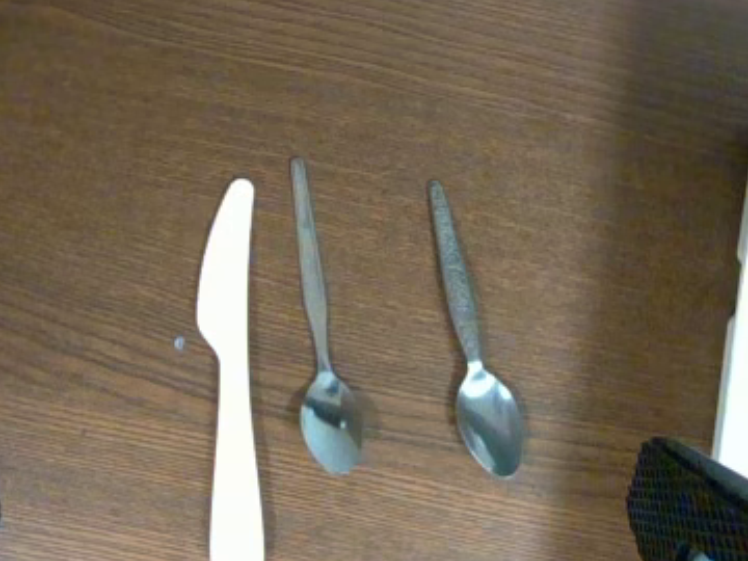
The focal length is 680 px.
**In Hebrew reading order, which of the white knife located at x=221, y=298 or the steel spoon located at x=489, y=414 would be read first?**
the steel spoon

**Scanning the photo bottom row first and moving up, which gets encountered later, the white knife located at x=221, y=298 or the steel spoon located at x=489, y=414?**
the white knife

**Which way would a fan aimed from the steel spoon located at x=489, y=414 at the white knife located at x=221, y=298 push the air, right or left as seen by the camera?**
left

